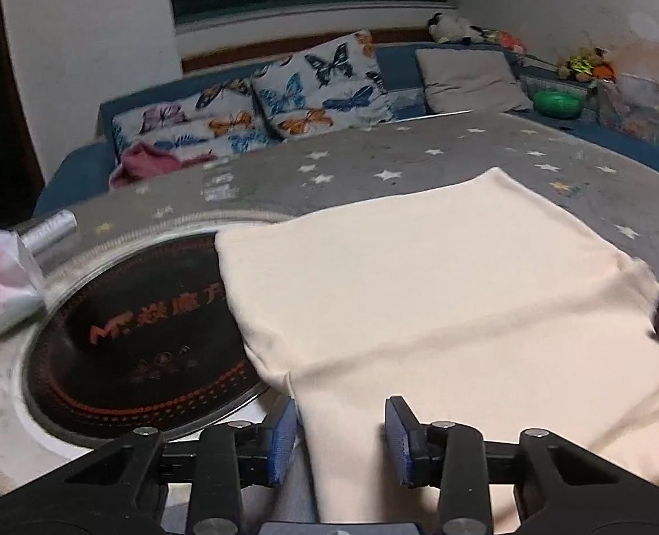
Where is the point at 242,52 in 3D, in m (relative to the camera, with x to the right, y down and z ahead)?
(-0.445, -1.110, 1.971)

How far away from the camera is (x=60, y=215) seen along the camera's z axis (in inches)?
17.93

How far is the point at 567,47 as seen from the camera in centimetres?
197.6

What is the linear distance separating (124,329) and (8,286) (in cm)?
12.1

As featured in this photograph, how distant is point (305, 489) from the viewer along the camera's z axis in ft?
0.525

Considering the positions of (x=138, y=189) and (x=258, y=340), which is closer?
(x=258, y=340)

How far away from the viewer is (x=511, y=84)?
2084mm

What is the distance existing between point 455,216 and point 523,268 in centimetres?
9.2

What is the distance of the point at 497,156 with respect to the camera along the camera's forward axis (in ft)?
1.616

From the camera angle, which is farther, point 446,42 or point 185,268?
point 446,42

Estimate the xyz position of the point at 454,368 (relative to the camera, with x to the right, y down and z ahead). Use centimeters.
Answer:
(5.8, 4.6, 18.8)

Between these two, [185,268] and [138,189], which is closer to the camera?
[185,268]

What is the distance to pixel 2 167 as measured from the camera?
2566 mm

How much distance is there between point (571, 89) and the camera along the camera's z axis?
73.90 inches

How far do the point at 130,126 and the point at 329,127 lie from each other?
0.854 meters

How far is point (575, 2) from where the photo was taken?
1.783m

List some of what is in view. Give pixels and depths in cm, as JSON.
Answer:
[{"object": "cream garment", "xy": [453, 296], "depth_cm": 25.8}, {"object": "round black cooktop", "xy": [131, 342], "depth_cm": 26.9}]

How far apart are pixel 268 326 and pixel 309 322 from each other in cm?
2.5
